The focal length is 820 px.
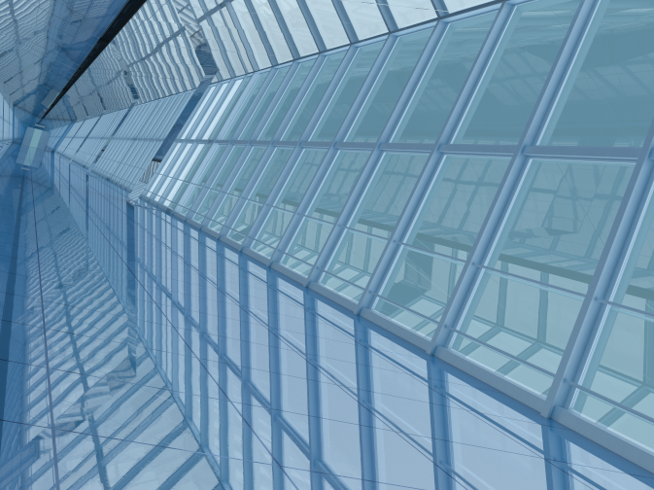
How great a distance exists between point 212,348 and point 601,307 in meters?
3.21

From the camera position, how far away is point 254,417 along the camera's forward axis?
490cm

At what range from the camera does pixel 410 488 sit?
4.42 metres

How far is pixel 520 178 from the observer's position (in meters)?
9.30

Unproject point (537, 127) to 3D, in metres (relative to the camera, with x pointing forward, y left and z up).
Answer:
(9.39, -2.36, 1.25)

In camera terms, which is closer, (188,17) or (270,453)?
(270,453)

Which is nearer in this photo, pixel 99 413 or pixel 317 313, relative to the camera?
pixel 99 413

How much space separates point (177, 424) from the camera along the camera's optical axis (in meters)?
4.40

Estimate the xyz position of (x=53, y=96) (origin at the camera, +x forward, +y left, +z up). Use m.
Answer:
(47.71, 15.89, 8.13)

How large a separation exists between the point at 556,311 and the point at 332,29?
30127mm

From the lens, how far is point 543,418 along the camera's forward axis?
23.7ft

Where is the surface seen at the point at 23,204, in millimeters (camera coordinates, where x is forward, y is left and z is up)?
(14565, 5169, 646)

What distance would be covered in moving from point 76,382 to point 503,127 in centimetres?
3650

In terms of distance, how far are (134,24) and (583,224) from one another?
32246 mm

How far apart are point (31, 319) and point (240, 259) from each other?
29.8 feet

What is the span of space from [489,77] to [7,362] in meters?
36.6

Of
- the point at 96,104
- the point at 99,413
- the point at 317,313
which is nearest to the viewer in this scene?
the point at 99,413

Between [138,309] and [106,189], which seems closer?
[138,309]

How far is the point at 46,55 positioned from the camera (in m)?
27.4

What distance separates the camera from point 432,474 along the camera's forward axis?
4.76m

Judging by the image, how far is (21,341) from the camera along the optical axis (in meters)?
5.15

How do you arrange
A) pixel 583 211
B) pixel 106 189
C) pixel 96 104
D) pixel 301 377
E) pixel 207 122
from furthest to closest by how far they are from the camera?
pixel 96 104 → pixel 583 211 → pixel 106 189 → pixel 207 122 → pixel 301 377

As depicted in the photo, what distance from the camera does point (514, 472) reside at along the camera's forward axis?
17.2ft
